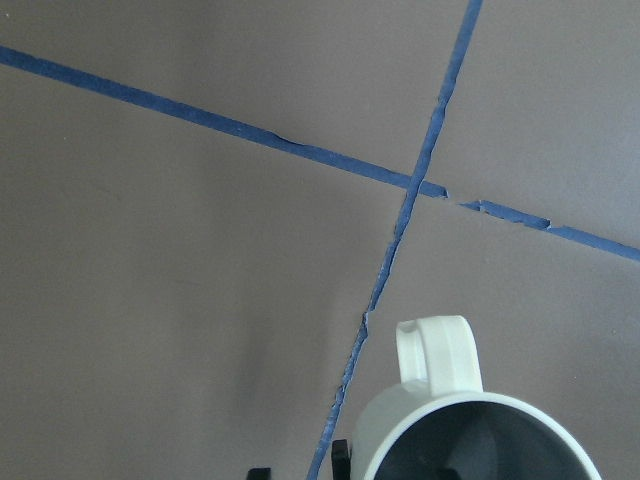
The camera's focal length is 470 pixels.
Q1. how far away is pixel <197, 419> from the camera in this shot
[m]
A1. 0.356 metres.

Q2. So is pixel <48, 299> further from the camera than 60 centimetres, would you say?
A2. No.

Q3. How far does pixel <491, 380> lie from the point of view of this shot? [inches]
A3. 16.0 inches.

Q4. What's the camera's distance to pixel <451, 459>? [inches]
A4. 8.4 inches.

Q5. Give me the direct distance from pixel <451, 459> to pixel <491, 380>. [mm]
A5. 213 millimetres.

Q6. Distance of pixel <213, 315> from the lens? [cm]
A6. 34.0 centimetres.

